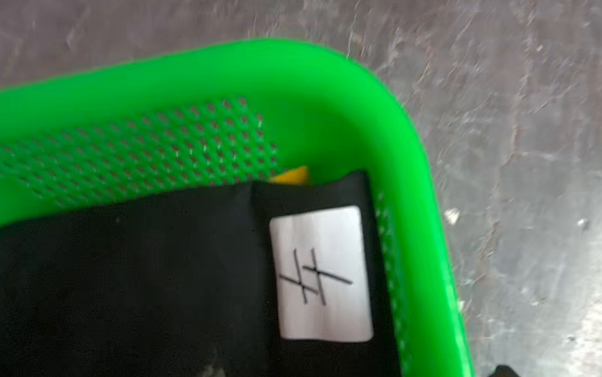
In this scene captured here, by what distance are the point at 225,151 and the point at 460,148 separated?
14.2 cm

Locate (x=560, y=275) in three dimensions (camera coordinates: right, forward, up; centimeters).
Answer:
(14.9, 19.5, -4.7)

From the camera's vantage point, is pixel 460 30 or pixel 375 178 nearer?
pixel 375 178

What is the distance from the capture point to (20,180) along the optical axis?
219mm

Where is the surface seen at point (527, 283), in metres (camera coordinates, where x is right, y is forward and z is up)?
(0.130, 0.199, -0.051)

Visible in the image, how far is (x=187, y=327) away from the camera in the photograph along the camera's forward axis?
0.594 feet

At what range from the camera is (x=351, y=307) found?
0.148 meters

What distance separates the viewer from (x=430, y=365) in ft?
0.395

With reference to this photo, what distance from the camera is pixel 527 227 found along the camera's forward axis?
205 millimetres

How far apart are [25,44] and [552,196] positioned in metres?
0.390

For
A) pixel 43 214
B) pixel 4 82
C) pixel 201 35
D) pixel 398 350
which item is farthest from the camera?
pixel 4 82

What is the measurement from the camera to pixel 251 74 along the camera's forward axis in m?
0.160

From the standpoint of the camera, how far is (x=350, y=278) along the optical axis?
148 mm

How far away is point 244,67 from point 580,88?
0.699ft

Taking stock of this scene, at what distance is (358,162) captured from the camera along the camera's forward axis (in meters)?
0.158

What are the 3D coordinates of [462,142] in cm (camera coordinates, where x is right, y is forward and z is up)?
(10.4, 22.6, 2.8)

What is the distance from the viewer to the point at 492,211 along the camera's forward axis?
0.212 meters

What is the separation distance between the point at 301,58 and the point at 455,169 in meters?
0.125

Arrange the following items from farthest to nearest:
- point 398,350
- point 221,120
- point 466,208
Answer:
1. point 466,208
2. point 221,120
3. point 398,350

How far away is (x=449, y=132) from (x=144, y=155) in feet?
0.579

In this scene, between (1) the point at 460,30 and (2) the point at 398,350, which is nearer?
(2) the point at 398,350

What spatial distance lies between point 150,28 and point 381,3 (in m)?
0.175
